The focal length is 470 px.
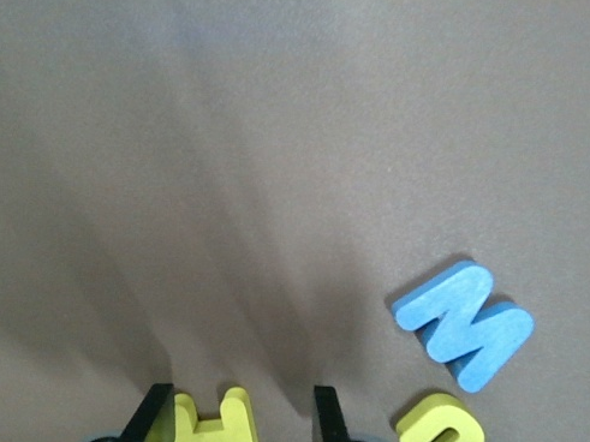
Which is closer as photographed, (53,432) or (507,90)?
(507,90)

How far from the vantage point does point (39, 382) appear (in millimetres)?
161

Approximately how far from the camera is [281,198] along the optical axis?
15.0cm

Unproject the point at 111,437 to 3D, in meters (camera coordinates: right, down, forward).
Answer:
(-0.048, 0.056, 0.115)

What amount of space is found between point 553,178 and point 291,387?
0.354 ft

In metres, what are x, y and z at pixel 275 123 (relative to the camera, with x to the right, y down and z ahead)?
(-0.006, -0.030, 0.146)

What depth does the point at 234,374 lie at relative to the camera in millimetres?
159

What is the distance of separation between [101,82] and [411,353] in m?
0.134

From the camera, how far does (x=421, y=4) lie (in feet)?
0.462

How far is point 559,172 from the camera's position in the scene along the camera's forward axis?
0.482ft

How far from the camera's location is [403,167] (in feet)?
0.485

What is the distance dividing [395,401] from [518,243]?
0.218 ft

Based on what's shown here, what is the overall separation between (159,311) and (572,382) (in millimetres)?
142

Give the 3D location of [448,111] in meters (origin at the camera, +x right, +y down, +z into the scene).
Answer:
(0.046, -0.033, 0.145)

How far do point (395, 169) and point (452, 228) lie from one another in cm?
2.6

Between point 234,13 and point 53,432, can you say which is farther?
point 53,432

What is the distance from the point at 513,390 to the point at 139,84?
0.159 m

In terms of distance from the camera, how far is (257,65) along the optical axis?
0.144 m

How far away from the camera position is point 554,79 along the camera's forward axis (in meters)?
0.143

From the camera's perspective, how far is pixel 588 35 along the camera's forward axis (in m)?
0.141
